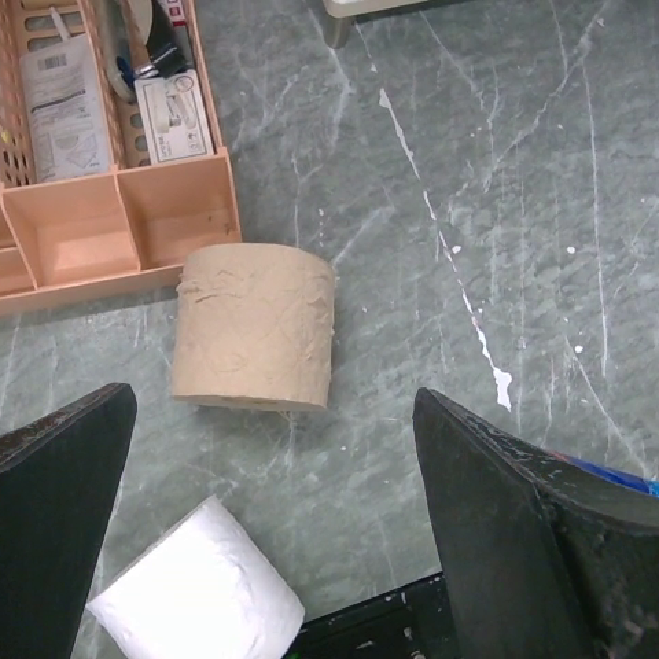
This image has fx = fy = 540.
(1) If the robot collected items in top-down order as shown in the photo, which of the plain white roll at <202, 596> or the tan roll at <257, 302> would be collected later?
Solution: the plain white roll
(2) Taking the plain white roll at <202, 596> as zero, is the gripper's sideways error toward the camera's right or left?
Solution: right
(3) Scanning the photo from its left edge to its right, does the centre come after or before the plain white roll at <202, 596>?
Solution: after
